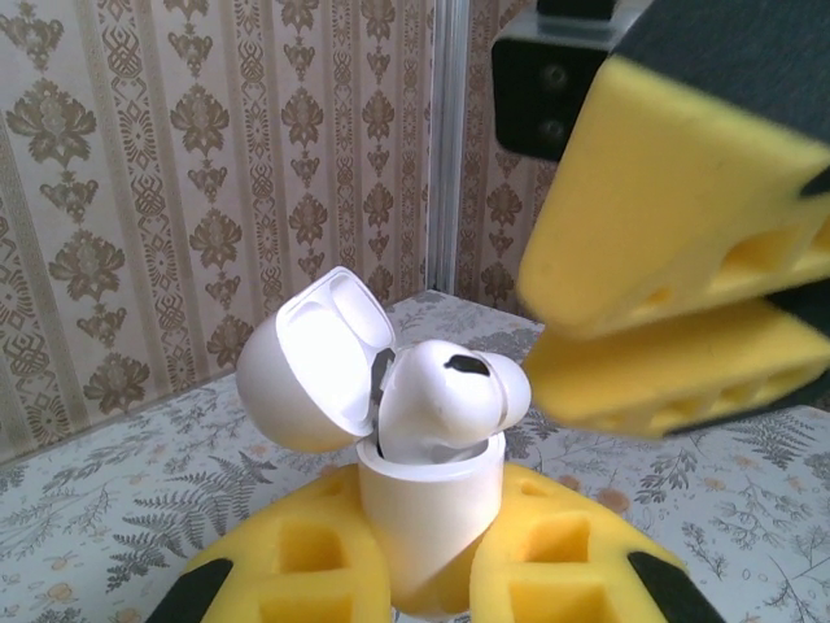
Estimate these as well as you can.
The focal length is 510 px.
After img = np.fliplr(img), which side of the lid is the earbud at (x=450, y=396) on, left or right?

Left

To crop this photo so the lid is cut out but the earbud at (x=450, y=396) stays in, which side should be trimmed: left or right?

Left

